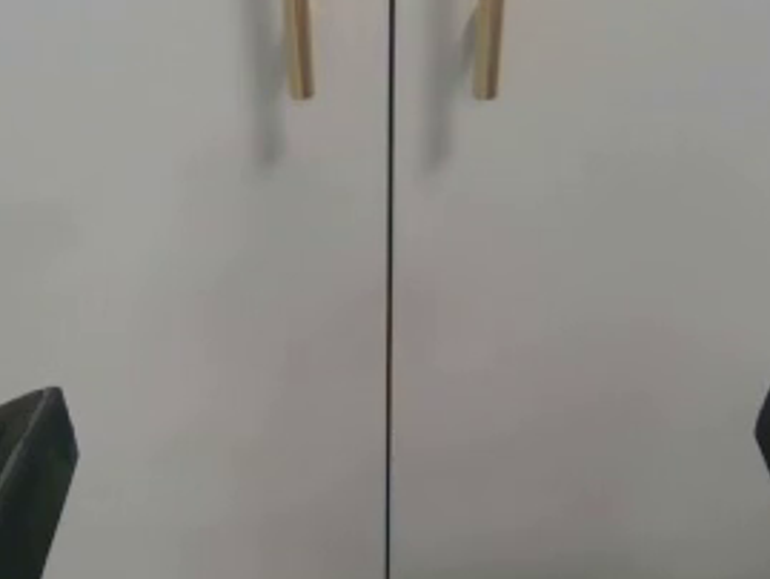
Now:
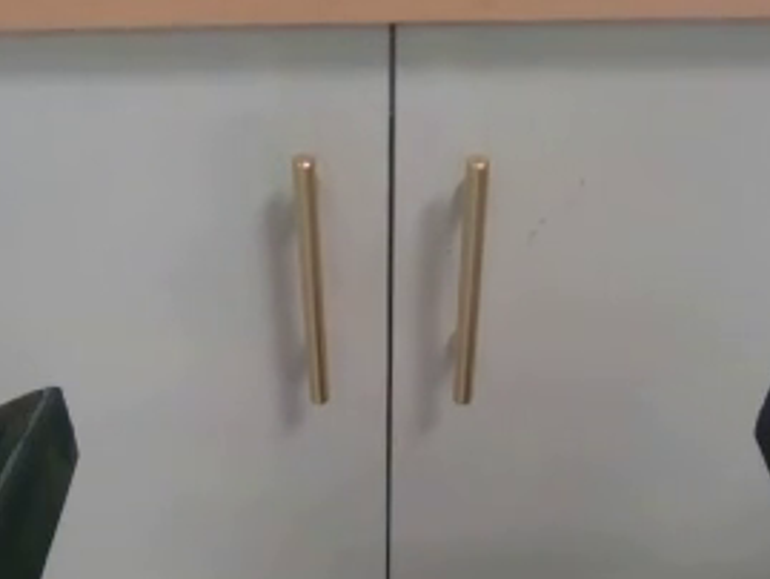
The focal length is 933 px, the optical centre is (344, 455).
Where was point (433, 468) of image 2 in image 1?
[445, 225]
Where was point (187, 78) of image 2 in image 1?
out of view
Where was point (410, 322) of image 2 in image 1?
out of view
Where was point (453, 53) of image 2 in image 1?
out of view
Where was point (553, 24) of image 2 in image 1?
out of view
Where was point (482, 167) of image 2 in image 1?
out of view
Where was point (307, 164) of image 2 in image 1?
out of view
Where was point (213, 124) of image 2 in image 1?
out of view
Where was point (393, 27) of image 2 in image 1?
out of view
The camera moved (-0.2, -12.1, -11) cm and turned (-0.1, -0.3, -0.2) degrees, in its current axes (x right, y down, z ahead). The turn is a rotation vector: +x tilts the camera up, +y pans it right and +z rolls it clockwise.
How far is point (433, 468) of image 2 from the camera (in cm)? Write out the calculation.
Same point in image 1: (445, 225)
Lens distortion: small
With the camera's turn undone = (445, 225) rotated by (0.1, 0.3, 0.2) degrees = (451, 224)
Disparity in y = 224 − 468 = -244 px
Pixels from centre = 224 − 455 = -231 px
Depth = (focal length × move down − pixels from centre × move ahead) / disparity = (933 × (-12.1) − (-231) × (-11)) / (-244) = (-11289.3 − 2541) / (-244) = -13830.3 / (-244) = 56.7 cm
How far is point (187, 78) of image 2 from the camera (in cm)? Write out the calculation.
Same point in image 1: out of view, so can't triangulate
Depth by eye ≈ 39.6 cm
